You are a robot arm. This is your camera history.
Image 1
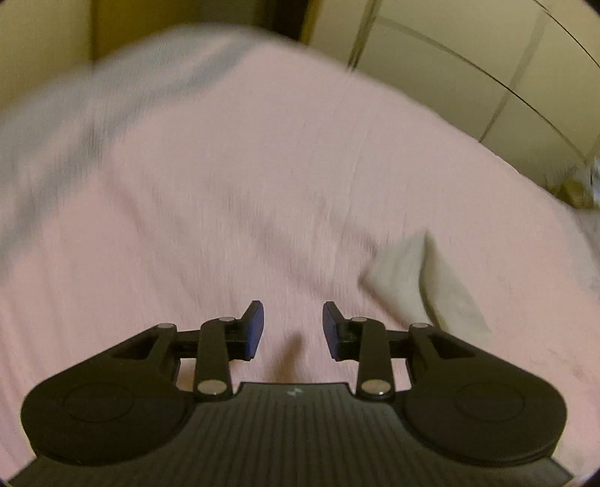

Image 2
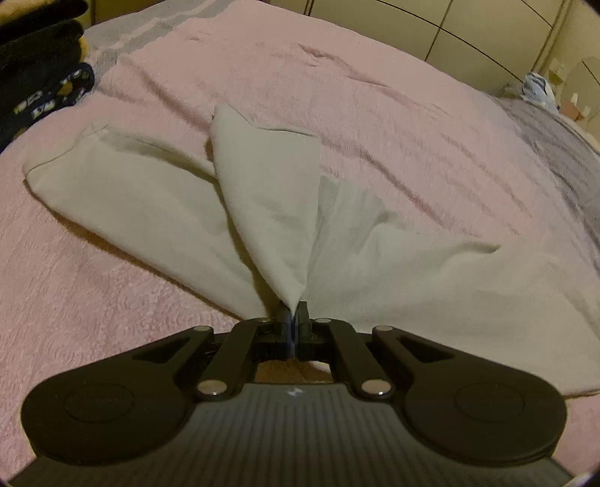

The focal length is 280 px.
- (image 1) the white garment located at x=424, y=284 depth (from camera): 0.233 m.
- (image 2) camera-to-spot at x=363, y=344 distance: 0.086 m.
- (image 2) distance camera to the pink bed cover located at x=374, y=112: 0.378 m.
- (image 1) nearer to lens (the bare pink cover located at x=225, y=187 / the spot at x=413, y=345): The spot at x=413, y=345.
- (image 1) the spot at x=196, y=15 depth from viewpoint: 1.400 m.
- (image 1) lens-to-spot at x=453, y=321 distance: 0.218 m.
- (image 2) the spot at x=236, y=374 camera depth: 0.066 m.
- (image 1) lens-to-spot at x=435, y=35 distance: 1.043 m.
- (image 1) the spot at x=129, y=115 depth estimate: 0.263 m.
